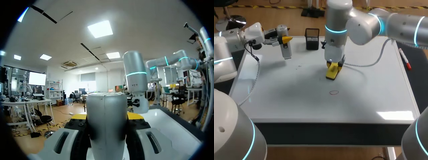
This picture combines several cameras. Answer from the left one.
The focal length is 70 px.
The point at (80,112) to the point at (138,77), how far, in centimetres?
305 cm
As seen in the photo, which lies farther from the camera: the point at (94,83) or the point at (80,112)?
The point at (94,83)
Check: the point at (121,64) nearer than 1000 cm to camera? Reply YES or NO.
YES
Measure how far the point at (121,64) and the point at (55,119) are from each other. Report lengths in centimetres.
458 cm
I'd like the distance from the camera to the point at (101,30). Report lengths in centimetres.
156 cm
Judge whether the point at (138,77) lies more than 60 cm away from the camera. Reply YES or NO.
NO
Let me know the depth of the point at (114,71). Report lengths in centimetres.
501 cm
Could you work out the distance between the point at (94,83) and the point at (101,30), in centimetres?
399 cm
